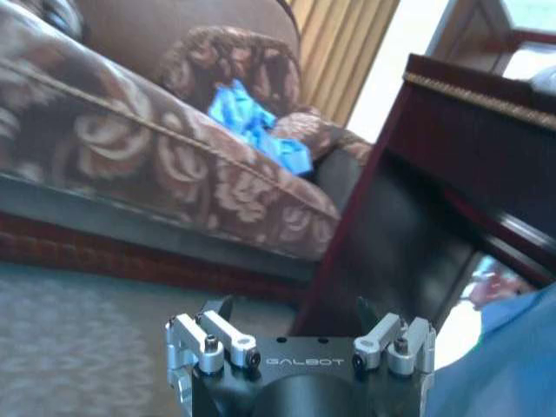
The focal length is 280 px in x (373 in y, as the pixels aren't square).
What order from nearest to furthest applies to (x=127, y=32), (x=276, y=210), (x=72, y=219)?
(x=72, y=219), (x=276, y=210), (x=127, y=32)

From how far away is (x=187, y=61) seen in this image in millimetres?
1234

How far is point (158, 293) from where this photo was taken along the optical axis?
93.7 cm

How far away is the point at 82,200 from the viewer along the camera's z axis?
66.3 cm

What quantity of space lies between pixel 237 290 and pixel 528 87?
2.941 ft

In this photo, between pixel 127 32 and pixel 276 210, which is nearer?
pixel 276 210

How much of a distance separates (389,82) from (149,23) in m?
2.00

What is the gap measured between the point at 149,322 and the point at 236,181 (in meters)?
0.41

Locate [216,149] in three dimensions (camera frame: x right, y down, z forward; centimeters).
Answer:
(-18.2, -12.5, 77.3)

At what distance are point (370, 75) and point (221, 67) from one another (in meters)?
1.84

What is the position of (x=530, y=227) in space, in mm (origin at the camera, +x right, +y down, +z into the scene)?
(413, 21, 468)

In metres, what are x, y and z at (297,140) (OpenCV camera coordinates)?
(0.069, -0.249, 1.332)

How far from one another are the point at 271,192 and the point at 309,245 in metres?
0.26

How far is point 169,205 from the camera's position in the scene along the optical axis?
708mm

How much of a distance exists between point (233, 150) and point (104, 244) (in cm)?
38.9

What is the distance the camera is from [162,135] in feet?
2.18

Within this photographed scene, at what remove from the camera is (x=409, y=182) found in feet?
2.41

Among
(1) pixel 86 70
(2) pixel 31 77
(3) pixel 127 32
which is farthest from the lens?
(3) pixel 127 32

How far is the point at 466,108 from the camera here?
564mm

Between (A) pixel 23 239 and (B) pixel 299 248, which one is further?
(B) pixel 299 248

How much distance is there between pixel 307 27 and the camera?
2.63 meters

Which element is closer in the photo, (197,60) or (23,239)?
(23,239)

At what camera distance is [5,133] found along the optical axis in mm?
496
